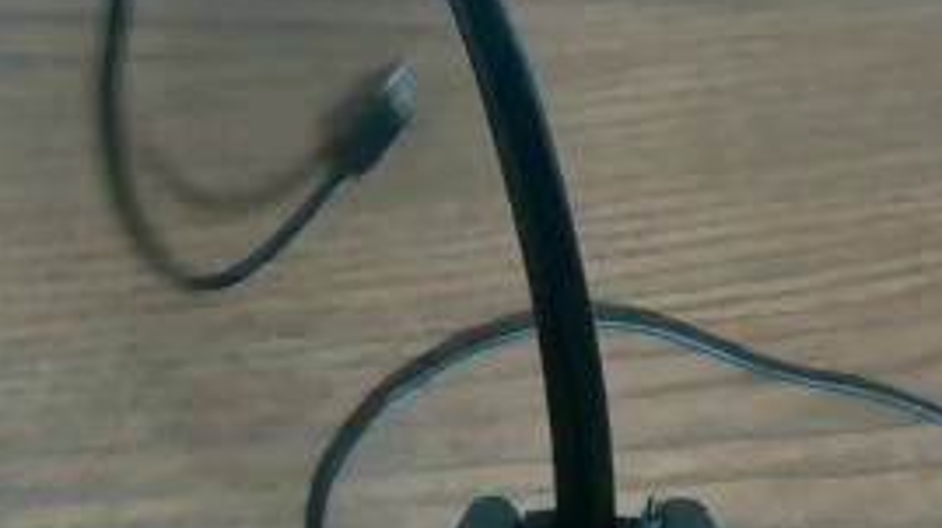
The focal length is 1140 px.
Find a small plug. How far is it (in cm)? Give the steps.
Pixel: (379, 110)
Endpoints: (332, 168), (411, 74)
Span in pixels = √((411 − 332)² + (168 − 74)²) = 123 px
Physical span ≈ 4.0 cm
Distance = focal length × physical span / span in pixels = 1140 × 4.0 / 123 = 37.1 cm
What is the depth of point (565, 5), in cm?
39.7
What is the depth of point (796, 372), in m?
0.38
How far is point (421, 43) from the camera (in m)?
0.38
